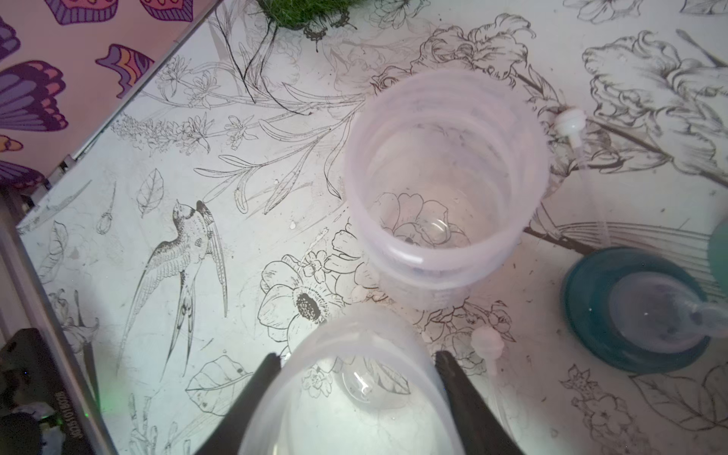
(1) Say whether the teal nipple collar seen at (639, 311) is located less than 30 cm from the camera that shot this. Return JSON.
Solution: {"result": true}
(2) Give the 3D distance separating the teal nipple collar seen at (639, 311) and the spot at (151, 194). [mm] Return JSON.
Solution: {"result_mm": 396}
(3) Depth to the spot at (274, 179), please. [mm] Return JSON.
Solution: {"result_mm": 241}
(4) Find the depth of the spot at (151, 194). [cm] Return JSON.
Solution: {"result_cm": 26.8}
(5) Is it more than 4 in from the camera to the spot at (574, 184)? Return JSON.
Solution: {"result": true}
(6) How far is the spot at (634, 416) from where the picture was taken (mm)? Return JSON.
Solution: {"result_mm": 149}
